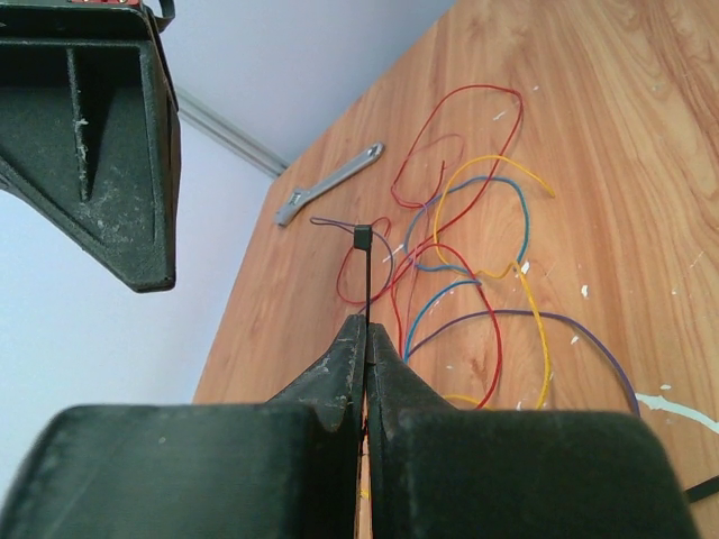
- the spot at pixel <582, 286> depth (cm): 22.2
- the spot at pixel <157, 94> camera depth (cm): 14.3
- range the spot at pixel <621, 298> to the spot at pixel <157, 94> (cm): 20.9
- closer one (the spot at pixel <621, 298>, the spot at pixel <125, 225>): spot at pixel <125, 225>
